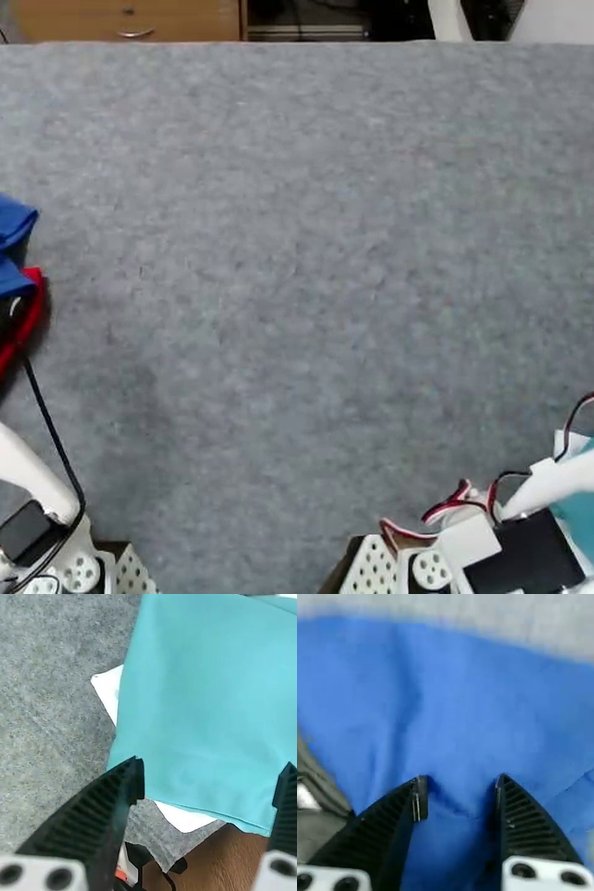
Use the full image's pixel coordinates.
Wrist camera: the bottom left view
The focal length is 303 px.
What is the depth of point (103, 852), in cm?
8.7
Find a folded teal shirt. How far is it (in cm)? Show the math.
Position in the image: (234, 697)
Opposite edges: (222, 820), (273, 596)
Apparent size = √((273 − 222)² + (820 − 596)²) = 230 px
Physical size ≈ 15.9 cm
Distance from the camera = focal length × physical size / apparent size = 303 × 15.9 / 230 = 20.9 cm
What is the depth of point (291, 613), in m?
0.190
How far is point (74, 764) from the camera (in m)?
0.253
